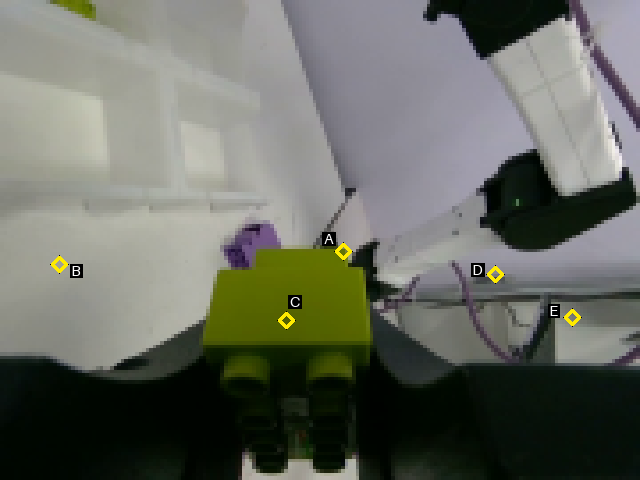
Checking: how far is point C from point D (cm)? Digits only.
90.5
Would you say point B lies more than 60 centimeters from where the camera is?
no
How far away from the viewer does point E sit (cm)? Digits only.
97.1
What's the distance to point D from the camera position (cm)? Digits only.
89.2
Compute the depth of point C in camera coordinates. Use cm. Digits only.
8.8
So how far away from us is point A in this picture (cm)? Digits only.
12.5
